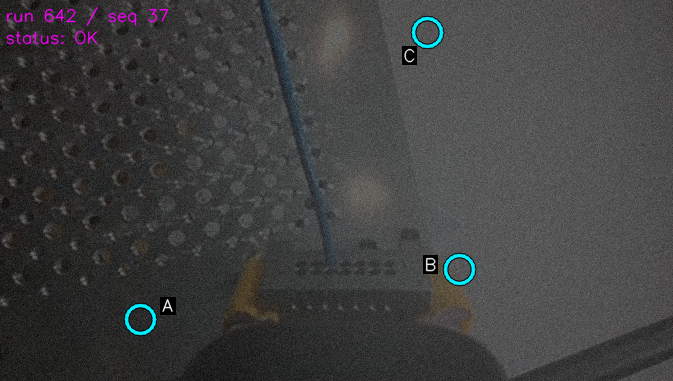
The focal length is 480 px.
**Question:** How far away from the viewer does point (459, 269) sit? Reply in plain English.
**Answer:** Point (459, 269) is at a depth of 34.7 cm.

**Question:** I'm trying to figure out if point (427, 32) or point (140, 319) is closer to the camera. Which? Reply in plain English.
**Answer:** Comparing point (427, 32) with point (140, 319), the nearer to the camera is point (140, 319).

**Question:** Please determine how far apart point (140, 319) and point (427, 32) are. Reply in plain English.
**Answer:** Going straight from point (140, 319) to point (427, 32) covers 25.7 cm.

